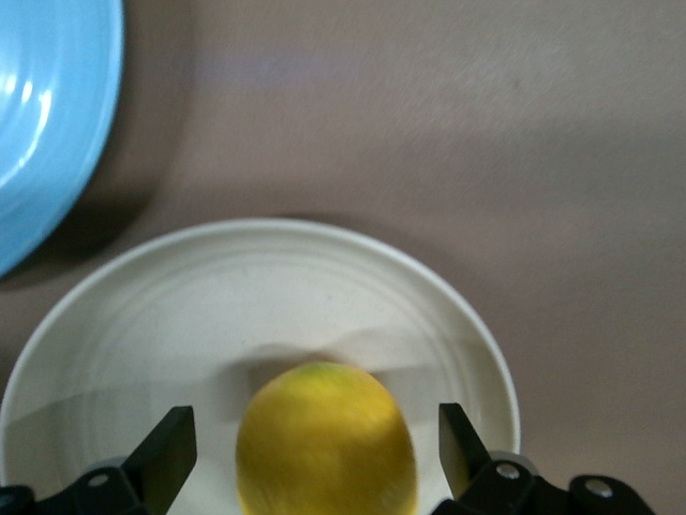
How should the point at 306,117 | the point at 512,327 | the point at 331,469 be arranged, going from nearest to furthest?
the point at 331,469 → the point at 306,117 → the point at 512,327

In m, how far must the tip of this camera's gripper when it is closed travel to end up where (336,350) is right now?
0.02

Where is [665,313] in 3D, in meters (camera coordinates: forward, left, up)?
(0.186, -0.144, -0.025)

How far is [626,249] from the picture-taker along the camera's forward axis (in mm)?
176

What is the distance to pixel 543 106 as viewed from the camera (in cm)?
15.8

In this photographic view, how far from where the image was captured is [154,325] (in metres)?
0.16

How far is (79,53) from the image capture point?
13.5 cm

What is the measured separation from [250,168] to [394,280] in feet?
0.23

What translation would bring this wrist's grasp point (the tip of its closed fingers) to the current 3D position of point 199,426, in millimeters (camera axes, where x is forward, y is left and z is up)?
(8, 50, -10)

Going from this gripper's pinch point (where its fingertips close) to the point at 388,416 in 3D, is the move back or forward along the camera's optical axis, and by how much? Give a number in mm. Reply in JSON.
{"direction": "back", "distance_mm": 25}

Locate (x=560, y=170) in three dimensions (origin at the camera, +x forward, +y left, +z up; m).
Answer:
(0.165, -0.086, 0.036)

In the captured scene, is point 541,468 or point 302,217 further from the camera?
point 541,468

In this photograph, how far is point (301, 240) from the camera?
150 mm

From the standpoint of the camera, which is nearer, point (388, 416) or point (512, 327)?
point (388, 416)

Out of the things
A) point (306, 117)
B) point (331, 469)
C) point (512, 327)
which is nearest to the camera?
point (331, 469)

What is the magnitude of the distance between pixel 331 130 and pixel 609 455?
0.672 ft

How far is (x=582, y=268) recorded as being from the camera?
0.18 metres

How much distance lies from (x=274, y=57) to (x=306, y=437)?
12.9 cm

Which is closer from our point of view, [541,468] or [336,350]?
[336,350]

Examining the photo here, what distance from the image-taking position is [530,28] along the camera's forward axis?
0.15 m

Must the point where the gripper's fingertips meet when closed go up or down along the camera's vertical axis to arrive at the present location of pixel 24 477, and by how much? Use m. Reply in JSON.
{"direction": "down", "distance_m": 0.022}

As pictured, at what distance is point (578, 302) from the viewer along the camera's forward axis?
18.1 cm

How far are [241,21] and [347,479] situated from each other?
155 mm

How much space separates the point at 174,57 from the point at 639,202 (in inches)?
7.49

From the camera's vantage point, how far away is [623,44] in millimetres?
155

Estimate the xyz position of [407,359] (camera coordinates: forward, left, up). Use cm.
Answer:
(17.0, -2.6, -4.1)

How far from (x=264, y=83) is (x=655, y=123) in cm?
15.4
